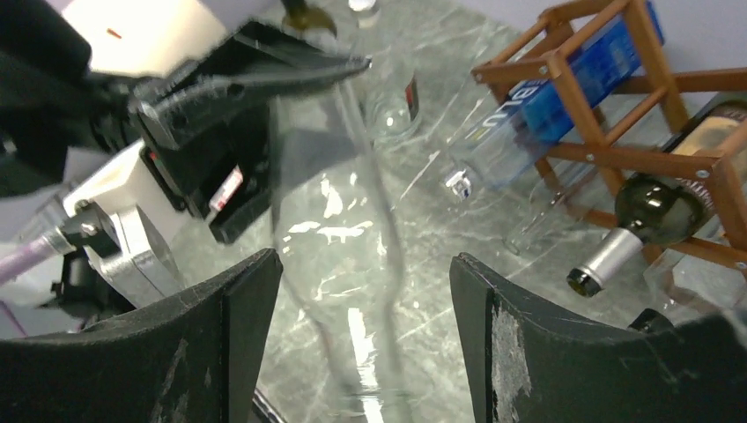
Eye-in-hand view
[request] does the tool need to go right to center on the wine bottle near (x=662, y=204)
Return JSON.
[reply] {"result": true}
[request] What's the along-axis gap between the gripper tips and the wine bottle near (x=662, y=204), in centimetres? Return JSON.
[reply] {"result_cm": 14.5}
